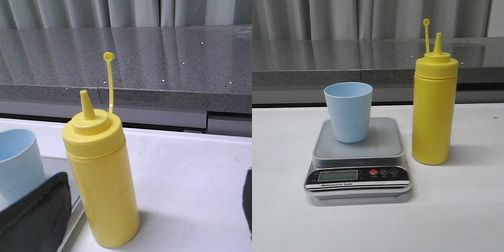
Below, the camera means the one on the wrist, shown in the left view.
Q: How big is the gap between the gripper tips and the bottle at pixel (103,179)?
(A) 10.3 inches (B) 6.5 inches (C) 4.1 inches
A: B
